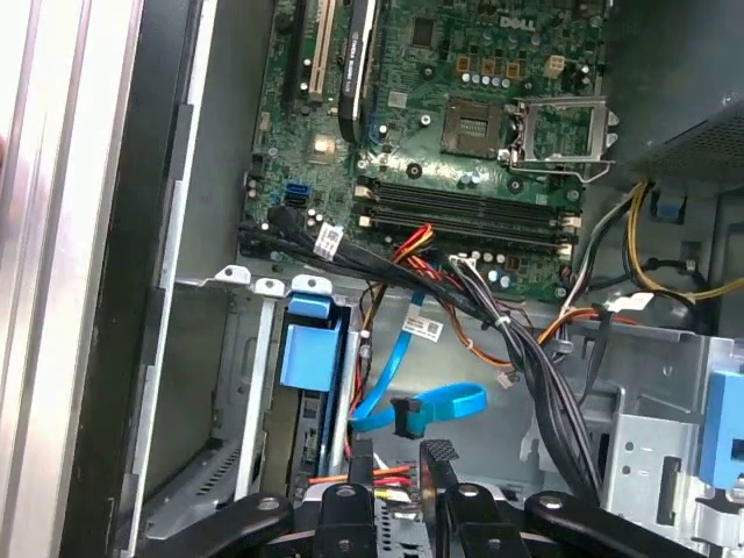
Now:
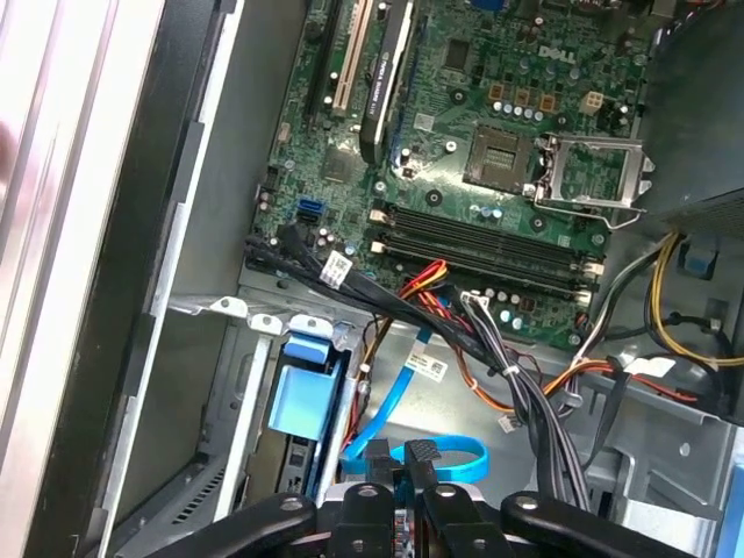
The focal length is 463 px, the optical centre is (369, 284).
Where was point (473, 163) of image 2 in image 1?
[448, 134]
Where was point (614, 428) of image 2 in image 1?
[603, 364]
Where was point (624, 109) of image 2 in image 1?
[586, 70]
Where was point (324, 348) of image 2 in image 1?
[326, 304]
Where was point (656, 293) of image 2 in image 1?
[631, 239]
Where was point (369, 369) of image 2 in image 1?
[368, 334]
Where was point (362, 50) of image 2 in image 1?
[331, 36]
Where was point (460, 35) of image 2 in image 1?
[424, 13]
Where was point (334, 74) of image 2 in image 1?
[307, 61]
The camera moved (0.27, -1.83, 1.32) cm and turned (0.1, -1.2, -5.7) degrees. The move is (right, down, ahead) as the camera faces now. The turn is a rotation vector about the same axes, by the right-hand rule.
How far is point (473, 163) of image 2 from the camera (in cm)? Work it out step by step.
Match in image 1: (448, 134)
Lens distortion: small
Without the rotation = (448, 134) rotated by (-0.1, 1.2, 5.7) degrees = (473, 143)
Shift in y = 143 - 163 = -20 px
Pixels from centre = 143 - 284 = -141 px
Depth = (focal length · move down - pixels from centre · move ahead) / shift = (463 · (-1.83) - (-141) · 1.32) / (-20) = (-847.29 - (-186.12)) / (-20) = -661.17 / (-20) = 33.1 cm
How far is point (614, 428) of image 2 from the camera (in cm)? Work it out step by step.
Match in image 1: (603, 364)
Lens distortion: small
Without the rotation = (603, 364) rotated by (-0.1, 1.2, 5.7) degrees = (606, 389)
Shift in y = 389 - 428 = -39 px
Pixels from centre = 389 - 284 = 105 px
Depth = (focal length · move down - pixels from centre · move ahead) / shift = (463 · (-1.83) - 105 · 1.32) / (-39) = (-847.29 - 138.6) / (-39) = -985.89 / (-39) = 25.3 cm
